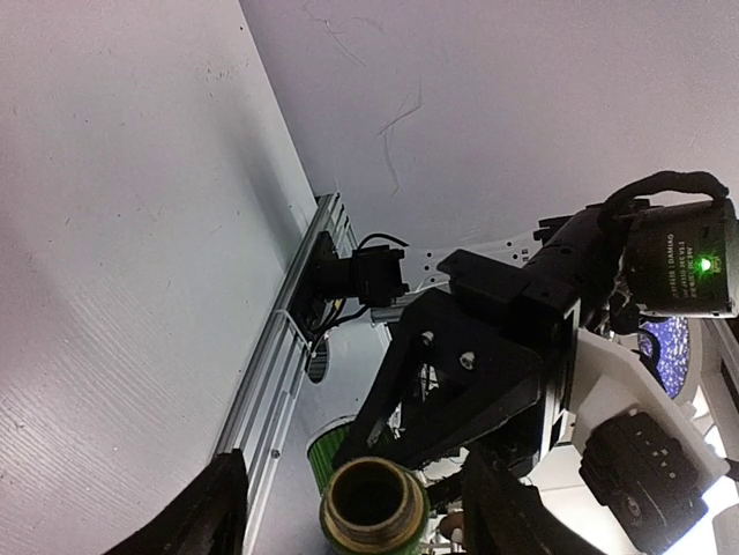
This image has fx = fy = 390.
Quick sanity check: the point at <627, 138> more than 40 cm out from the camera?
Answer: yes
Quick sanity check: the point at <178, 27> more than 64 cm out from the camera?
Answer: no
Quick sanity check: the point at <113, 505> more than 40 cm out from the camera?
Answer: no
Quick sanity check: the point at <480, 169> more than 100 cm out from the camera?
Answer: no
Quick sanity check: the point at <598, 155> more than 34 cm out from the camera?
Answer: yes
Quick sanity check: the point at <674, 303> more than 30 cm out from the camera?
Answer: no
